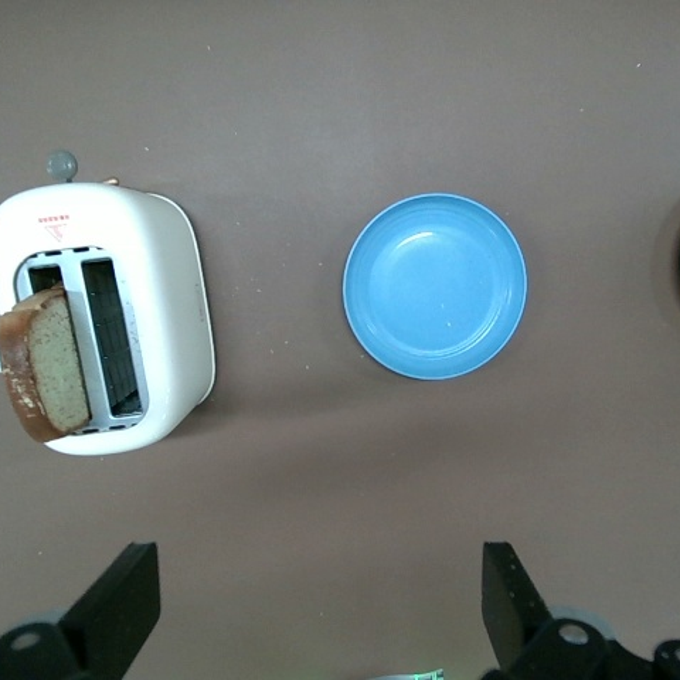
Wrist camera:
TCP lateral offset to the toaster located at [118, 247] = 17.9 cm left.
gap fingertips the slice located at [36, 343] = 31.4 cm.
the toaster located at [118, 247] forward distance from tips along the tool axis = 27.8 cm.
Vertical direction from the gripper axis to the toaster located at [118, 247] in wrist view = Up.
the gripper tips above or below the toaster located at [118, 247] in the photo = Below.
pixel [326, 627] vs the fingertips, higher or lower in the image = Lower.
